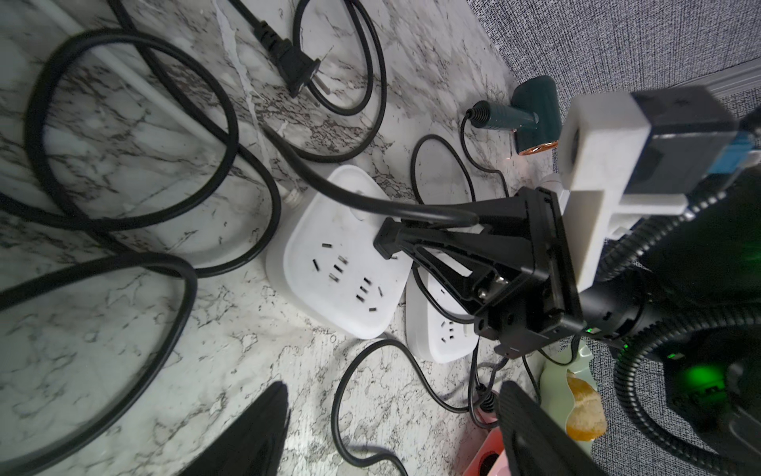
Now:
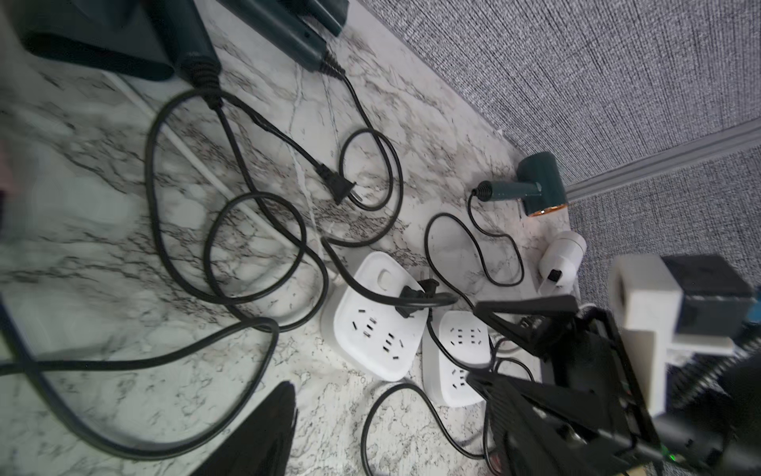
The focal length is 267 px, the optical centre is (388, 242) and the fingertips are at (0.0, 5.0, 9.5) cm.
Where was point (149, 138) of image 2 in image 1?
out of view
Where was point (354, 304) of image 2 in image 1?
[316, 233]
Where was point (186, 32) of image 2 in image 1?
out of view
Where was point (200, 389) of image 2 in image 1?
[52, 372]
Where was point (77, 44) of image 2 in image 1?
out of view
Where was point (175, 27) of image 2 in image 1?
out of view
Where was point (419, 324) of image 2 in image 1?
[404, 267]
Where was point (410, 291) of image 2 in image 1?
[393, 224]
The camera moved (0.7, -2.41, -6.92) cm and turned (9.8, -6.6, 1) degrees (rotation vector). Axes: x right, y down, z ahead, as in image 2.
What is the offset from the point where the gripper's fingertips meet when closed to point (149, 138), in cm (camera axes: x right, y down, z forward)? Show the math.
Same point in image 1: out of view, so can't triangulate
Estimated depth ≈ 18.4 cm
Right of the camera ≈ -16.5 cm
Down from the camera ≈ -6.8 cm
From the fingertips = (right, down, depth) - fingertips = (-16.5, -6.8, 18.4) - (0.0, 5.0, 9.5) = (-16.5, -11.8, 8.9) cm
Between the fingers? no
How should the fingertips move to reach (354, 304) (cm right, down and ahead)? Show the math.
Same point in image 1: (316, 233)
Lens distortion: small, but non-square pixels can throw off triangulation
Estimated depth ≈ 22.9 cm
Right of the camera ≈ -2.9 cm
Down from the camera ≈ 5.0 cm
From the fingertips = (right, down, depth) - fingertips = (-2.9, 5.0, 22.9) - (0.0, 5.0, 9.5) = (-2.9, 0.0, 13.4) cm
Between the fingers? no
